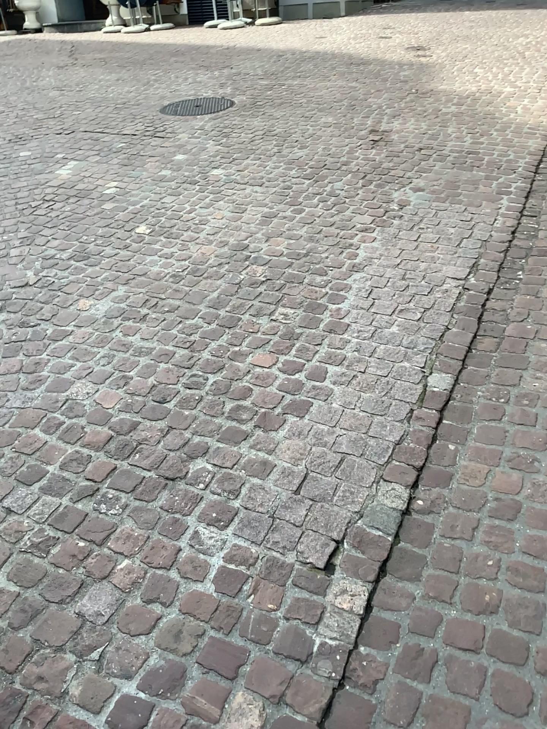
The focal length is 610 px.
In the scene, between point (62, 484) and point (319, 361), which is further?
point (319, 361)

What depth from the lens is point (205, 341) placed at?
101 inches

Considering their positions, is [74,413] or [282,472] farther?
[74,413]

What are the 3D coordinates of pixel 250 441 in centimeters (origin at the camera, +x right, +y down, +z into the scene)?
(-7, 29, 205)

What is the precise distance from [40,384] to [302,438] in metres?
1.11

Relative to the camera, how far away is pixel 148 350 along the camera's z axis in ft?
8.37

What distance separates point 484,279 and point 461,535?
1.52 metres

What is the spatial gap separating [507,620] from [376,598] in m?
0.31

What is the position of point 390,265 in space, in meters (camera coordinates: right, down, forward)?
(0.59, -0.46, 3.01)

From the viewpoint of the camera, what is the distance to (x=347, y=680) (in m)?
1.38

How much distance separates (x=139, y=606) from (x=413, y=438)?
3.29ft

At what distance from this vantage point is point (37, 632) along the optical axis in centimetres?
154

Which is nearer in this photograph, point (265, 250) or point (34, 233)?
point (265, 250)

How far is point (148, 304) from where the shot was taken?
2859 mm

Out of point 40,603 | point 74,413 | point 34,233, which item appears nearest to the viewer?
point 40,603

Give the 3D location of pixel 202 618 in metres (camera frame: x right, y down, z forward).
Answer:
(-0.18, 0.66, 1.53)

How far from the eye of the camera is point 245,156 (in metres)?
4.61

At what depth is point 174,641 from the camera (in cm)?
148

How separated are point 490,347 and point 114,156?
12.0ft

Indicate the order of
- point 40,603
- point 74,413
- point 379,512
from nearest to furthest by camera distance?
point 40,603 → point 379,512 → point 74,413

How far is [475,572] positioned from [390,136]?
13.0 ft

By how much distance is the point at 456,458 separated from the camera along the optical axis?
1926 mm

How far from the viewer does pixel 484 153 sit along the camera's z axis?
429 cm
